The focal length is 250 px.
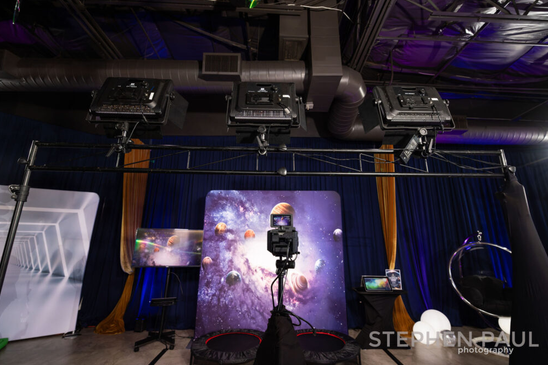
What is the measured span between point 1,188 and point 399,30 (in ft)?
20.8

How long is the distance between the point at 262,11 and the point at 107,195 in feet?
13.7

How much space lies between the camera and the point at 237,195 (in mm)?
4340

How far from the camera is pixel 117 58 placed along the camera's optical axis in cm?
418

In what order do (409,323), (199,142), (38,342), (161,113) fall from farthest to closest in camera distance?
(199,142) → (409,323) → (38,342) → (161,113)

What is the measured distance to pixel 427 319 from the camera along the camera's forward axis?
3879 millimetres

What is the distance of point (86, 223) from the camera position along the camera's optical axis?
13.9ft

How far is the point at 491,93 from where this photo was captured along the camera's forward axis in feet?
16.0

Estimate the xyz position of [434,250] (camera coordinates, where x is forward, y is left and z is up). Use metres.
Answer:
(4.85, -3.15, -1.33)

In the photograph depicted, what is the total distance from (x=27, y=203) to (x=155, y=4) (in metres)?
3.50

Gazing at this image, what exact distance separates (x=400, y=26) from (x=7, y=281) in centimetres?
672

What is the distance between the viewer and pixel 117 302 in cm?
435

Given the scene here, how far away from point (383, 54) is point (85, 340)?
21.1 feet

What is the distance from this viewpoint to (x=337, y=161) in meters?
5.28

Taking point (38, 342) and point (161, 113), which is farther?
point (38, 342)

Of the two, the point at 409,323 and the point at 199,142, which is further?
the point at 199,142

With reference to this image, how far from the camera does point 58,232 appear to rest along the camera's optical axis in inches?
157

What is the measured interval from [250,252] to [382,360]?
2.27 metres

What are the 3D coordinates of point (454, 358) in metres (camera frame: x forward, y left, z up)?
(3.15, -2.30, -2.25)

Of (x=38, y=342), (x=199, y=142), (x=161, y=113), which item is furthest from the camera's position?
(x=199, y=142)

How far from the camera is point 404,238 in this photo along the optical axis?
4832 mm

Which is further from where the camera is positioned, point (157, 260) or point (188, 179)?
point (188, 179)

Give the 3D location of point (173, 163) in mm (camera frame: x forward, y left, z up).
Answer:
(5023, 2033, 394)
